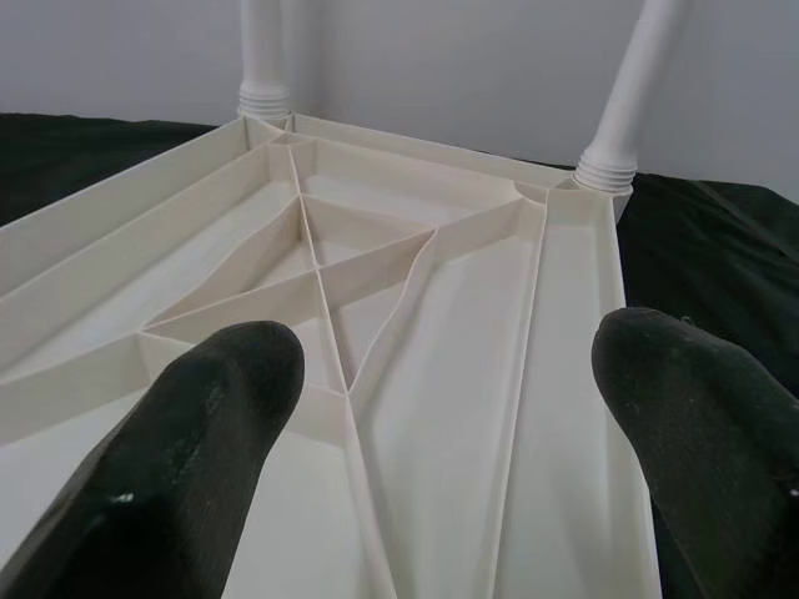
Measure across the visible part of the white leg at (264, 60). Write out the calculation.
Real span ~ 3.1 cm
Edge pixels: (244, 60), (282, 60)
Span in the image = 282 - 244 = 38 px
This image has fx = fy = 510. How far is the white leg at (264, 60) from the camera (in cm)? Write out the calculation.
Depth = focal length * real span / span in the image = 510 * 3.1 / 38 = 41.6 cm
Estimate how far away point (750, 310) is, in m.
0.371
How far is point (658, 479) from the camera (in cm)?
8.2
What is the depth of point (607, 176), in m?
0.345
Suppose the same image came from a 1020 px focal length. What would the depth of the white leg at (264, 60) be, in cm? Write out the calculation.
Depth = focal length * real span / span in the image = 1020 * 3.1 / 38 = 83.2 cm
